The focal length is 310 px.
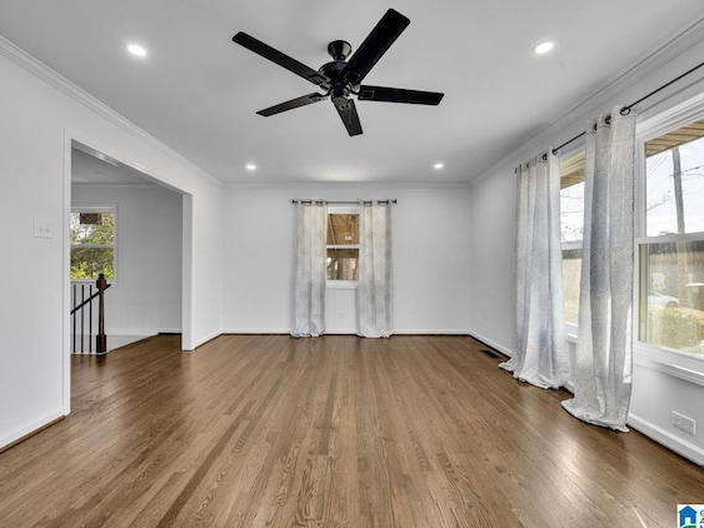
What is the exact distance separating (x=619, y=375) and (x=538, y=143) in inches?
96.5

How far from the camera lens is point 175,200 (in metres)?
5.50

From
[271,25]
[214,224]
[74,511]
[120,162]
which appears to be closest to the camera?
[74,511]

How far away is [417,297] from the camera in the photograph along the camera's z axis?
5.43m

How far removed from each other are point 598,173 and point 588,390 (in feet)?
5.56

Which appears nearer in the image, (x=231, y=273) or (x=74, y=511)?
(x=74, y=511)

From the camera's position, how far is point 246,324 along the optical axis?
5.42 m

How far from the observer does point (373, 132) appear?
130 inches

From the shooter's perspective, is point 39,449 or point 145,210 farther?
point 145,210

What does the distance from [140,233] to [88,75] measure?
3.71 m

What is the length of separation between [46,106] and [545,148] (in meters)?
4.44

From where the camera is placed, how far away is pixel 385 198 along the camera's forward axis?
5.43 meters

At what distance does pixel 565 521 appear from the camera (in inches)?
57.7

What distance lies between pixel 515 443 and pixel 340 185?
4.36 meters

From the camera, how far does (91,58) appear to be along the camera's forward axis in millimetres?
2121

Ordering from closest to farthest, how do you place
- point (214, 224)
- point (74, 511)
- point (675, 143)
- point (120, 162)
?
point (74, 511) < point (675, 143) < point (120, 162) < point (214, 224)

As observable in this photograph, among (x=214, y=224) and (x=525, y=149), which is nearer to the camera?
(x=525, y=149)

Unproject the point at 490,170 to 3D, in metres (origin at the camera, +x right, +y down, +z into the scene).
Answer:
(2.03, -1.36, 4.63)

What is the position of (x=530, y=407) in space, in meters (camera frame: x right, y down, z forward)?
(1.50, 1.20, 2.66)

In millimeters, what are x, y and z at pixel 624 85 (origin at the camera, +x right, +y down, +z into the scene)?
(2027, -1326, 2371)

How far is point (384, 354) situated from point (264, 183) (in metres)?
3.42

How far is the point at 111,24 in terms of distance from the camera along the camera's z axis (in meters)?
1.82

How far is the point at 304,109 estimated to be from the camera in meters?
2.77
